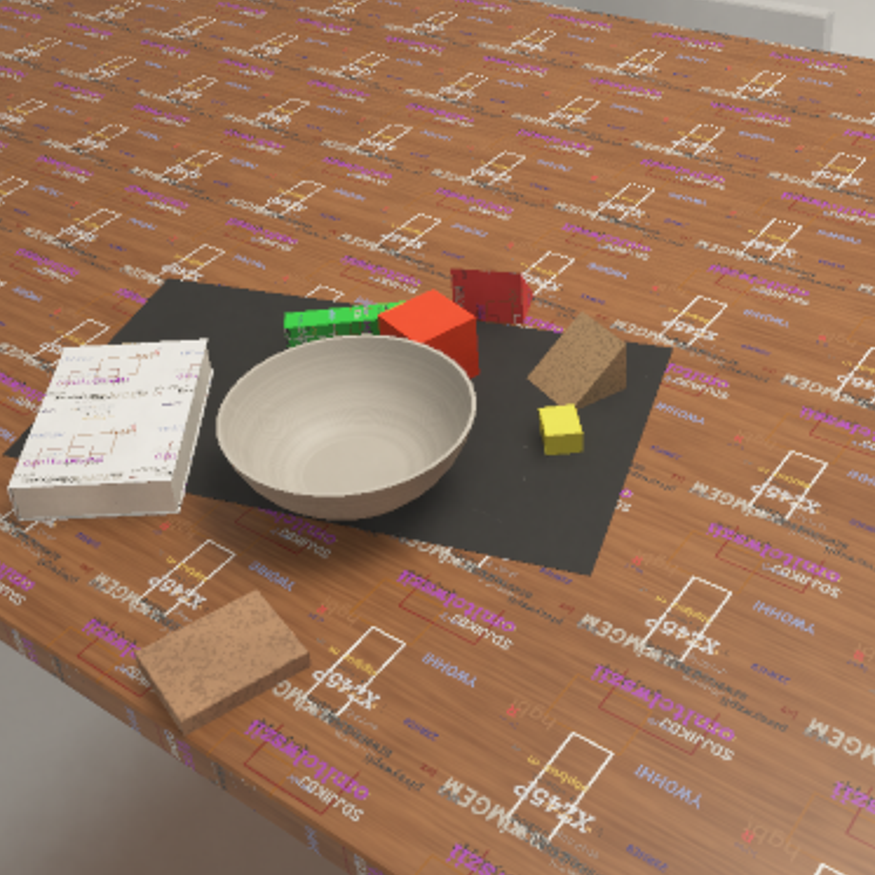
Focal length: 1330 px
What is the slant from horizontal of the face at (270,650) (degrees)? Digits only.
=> 0
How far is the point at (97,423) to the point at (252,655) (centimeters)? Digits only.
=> 26.7
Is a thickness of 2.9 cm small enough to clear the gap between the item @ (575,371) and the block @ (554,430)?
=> No
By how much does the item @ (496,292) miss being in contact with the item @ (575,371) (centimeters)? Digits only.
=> 6.5
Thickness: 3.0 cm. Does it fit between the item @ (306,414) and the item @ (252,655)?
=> Yes
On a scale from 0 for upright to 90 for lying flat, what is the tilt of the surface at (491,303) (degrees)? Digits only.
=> 0
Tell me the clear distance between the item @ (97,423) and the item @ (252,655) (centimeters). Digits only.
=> 11.7
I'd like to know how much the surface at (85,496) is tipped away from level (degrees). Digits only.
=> 89
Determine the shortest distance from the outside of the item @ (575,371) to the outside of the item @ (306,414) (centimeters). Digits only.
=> 9.5
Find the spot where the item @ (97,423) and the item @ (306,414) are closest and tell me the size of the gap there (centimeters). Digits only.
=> 4.2
